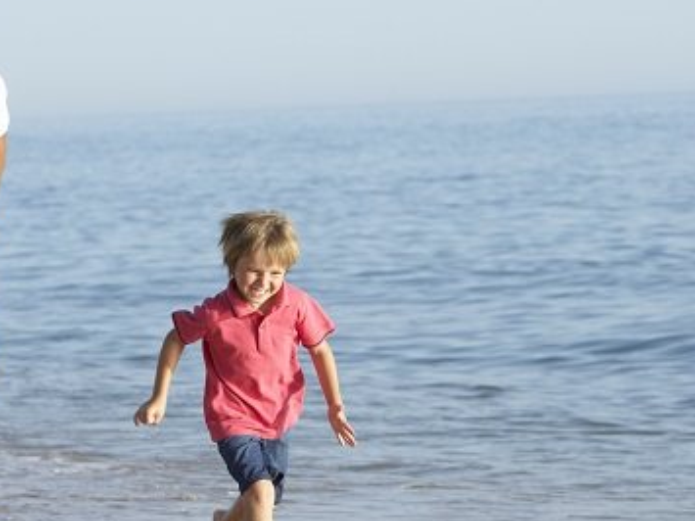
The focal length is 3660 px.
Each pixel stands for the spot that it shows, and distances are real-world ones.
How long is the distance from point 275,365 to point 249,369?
0.28 feet

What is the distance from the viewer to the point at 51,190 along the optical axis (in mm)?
77859

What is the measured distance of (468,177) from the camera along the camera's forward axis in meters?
76.5

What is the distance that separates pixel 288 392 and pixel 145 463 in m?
6.75

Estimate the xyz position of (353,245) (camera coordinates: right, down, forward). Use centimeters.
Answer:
(7, -18, 4573)

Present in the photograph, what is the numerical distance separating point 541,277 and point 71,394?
1426 centimetres

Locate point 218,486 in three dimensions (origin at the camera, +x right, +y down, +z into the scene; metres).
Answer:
(-0.58, 1.01, 16.29)

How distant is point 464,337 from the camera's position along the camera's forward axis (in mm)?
27488

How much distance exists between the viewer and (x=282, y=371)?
10.8 meters

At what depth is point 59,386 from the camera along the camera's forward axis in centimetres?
2341

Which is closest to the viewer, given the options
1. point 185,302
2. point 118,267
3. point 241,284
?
point 241,284

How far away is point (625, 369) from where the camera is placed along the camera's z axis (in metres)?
23.9

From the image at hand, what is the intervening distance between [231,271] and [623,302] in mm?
20951

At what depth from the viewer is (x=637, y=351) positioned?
25.4 meters

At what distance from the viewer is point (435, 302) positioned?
32.8 meters

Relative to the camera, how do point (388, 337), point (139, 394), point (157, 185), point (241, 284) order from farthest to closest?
point (157, 185), point (388, 337), point (139, 394), point (241, 284)

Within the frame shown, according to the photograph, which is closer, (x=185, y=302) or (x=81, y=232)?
(x=185, y=302)

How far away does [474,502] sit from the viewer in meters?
15.5

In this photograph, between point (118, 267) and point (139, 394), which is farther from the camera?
point (118, 267)

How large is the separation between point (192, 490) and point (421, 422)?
4.10 metres

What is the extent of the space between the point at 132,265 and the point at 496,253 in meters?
4.13

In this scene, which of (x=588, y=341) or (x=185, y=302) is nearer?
(x=588, y=341)

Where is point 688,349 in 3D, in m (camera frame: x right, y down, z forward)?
(2.37, 0.62, 25.46)
